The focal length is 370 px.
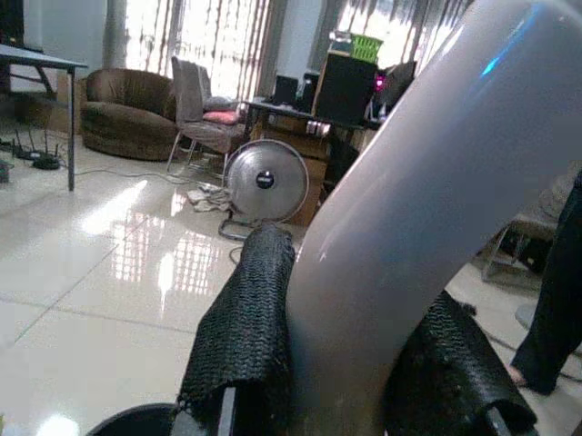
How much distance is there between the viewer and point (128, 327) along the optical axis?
1030mm

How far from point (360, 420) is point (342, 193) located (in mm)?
40

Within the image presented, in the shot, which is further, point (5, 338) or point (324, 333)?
point (5, 338)

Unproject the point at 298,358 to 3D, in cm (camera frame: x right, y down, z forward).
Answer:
(0.1, 2.4, 6.2)

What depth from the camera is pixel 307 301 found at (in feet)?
0.199

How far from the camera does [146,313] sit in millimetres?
1104

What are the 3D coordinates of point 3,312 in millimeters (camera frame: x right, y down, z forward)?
(-775, 261, 985)

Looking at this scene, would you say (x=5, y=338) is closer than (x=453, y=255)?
No

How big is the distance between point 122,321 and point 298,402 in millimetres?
1130

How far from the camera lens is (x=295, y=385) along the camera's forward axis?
0.210ft

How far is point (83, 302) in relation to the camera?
1.090 meters

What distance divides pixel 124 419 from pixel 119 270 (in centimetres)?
84.3

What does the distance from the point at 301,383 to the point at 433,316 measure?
2.6cm

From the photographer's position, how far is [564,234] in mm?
1032

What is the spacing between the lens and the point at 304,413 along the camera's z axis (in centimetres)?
6.5

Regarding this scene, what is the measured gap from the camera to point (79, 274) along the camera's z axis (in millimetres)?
1209
